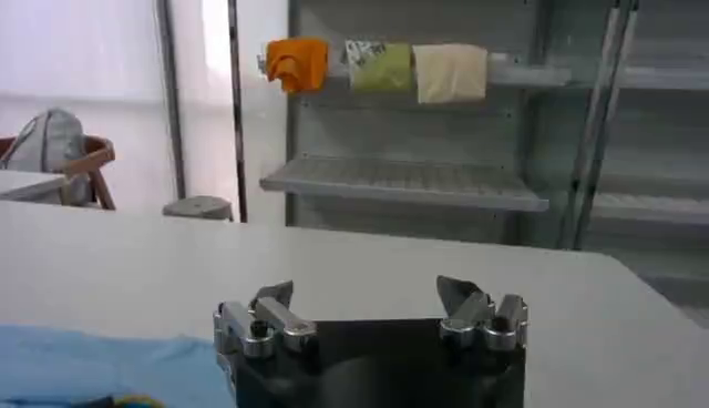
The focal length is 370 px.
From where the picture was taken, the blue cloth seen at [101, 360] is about 0.324 m away.
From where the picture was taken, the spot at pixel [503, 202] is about 1.118 m away.
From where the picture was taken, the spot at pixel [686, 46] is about 1.236 m away.
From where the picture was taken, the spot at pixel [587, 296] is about 0.462 m away.
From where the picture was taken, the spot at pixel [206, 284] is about 0.456 m away.
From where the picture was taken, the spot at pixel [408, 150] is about 1.487 m away.
